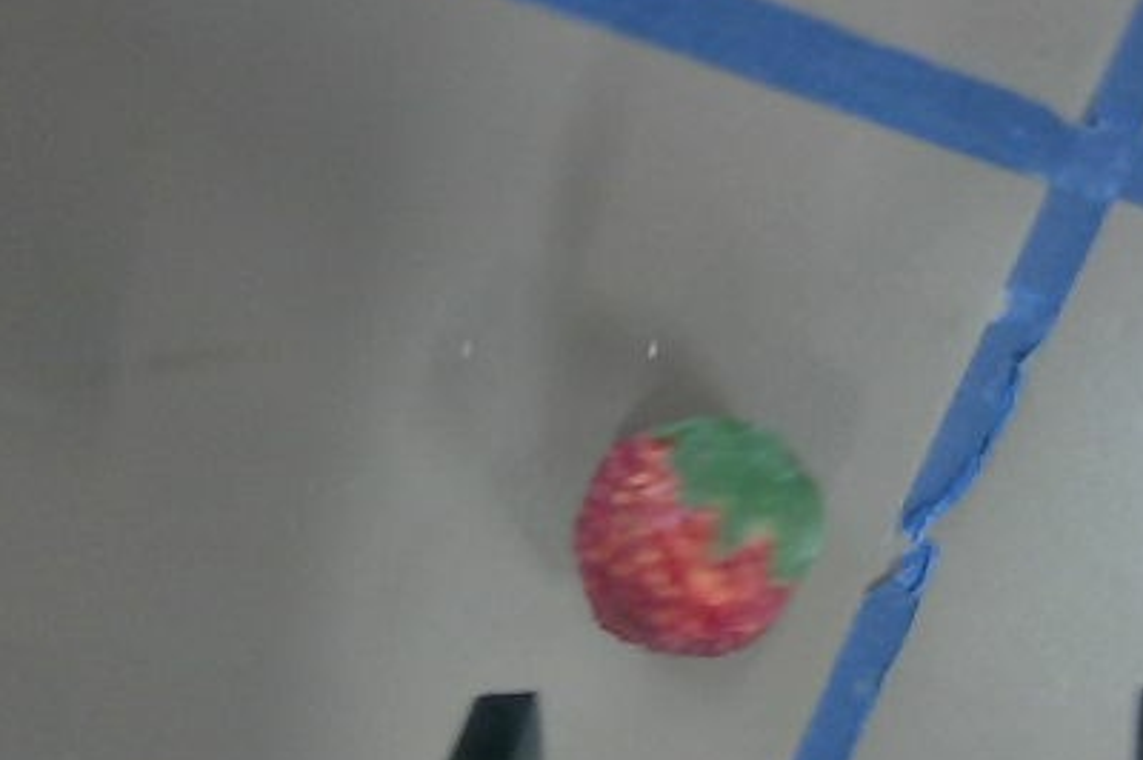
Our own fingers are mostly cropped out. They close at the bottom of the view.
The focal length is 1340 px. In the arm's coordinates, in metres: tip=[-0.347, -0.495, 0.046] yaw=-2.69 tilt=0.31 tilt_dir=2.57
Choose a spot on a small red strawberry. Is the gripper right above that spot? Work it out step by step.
Small red strawberry: at (698, 532)
Going straight down, the gripper lands at: (786, 587)
Error right in the image: about -0.012 m
Error up in the image: about 0.011 m
Image right, in the arm's axes = (cos(yaw), sin(yaw)) = (cos(-2.69), sin(-2.69)) = (-0.900, -0.436)
Image up, in the arm's axes = (-sin(yaw), cos(yaw)) = (0.436, -0.900)
Move = error right * image right + error up * image up = -0.012 * (-0.900, -0.436) + 0.011 * (0.436, -0.900) = (0.016, -0.005) m
New position = tip + move = (-0.347, -0.495) + (0.016, -0.005) = (-0.331, -0.500) m
Length of the move = sqrt(0.016^2 + (-0.005)^2) = 0.017 m
Lined up (within 0.02 m)? 0.017 < 0.02, so yes
